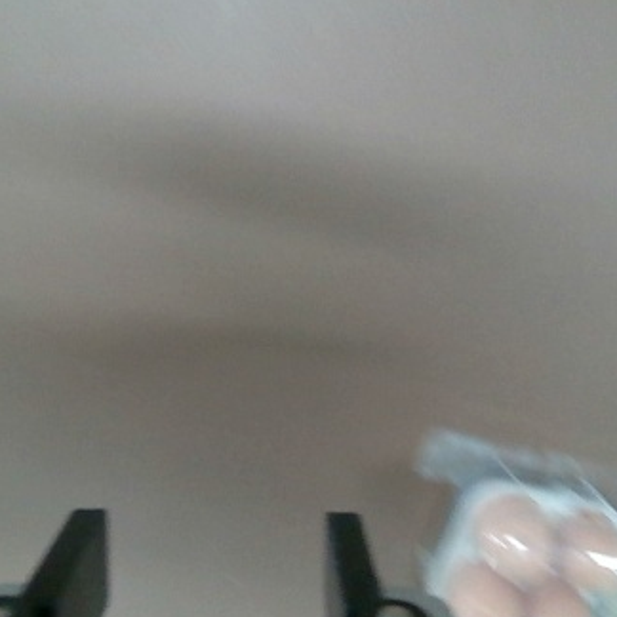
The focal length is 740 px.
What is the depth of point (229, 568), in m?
0.46
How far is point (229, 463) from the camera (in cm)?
44.0
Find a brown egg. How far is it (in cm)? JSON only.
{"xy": [515, 539], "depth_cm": 41.3}
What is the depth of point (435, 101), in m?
0.38
